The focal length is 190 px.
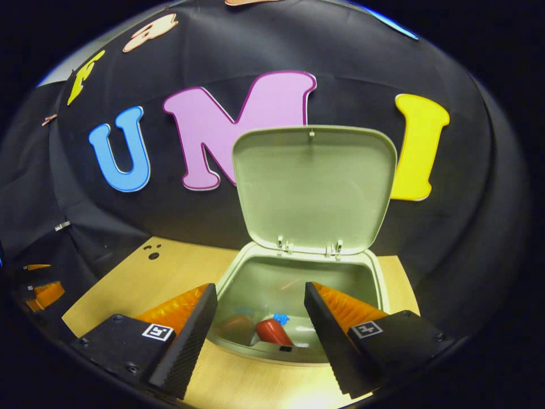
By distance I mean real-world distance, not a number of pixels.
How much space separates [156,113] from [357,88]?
0.468m

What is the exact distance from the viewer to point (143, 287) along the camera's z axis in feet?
1.528

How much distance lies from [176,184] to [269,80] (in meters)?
0.400

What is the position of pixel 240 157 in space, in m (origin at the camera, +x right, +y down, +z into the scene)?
(-0.038, -0.065, 0.209)

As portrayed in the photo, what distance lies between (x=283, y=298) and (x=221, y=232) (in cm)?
33.2

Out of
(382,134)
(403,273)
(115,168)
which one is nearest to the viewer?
(382,134)

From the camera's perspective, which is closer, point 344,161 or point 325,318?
point 325,318

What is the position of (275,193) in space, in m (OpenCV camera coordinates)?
(0.003, -0.016, 0.228)

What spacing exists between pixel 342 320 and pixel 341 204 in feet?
0.518

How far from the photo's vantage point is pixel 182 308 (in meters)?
0.088

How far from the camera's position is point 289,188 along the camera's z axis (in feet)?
0.719

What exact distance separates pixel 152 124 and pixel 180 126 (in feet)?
0.323

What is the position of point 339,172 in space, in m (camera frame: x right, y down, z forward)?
(0.076, -0.040, 0.191)

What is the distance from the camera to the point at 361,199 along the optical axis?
0.200 metres

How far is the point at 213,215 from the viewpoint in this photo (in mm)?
534

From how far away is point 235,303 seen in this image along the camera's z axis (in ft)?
0.762

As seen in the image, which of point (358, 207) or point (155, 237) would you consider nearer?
point (358, 207)

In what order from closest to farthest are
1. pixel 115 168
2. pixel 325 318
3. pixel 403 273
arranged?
pixel 325 318 < pixel 115 168 < pixel 403 273

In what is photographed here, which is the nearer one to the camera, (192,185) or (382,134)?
(382,134)

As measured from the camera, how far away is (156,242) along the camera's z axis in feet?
2.438

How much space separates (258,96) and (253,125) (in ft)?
0.233

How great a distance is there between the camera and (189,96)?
0.308 metres

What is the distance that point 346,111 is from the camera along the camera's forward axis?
289 millimetres
